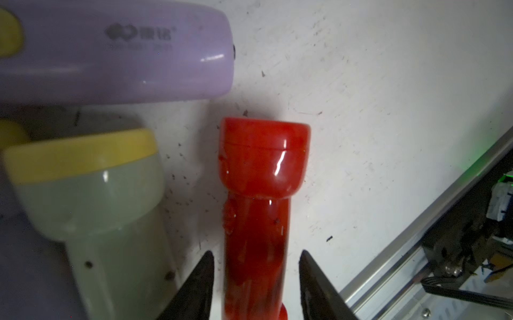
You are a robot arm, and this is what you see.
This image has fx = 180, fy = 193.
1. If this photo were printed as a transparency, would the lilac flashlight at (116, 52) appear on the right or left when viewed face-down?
Right
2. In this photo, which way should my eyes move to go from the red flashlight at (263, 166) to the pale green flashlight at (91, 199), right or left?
Left
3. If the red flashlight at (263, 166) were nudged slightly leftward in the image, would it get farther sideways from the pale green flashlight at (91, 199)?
No
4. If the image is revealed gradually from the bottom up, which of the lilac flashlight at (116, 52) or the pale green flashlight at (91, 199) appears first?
The pale green flashlight
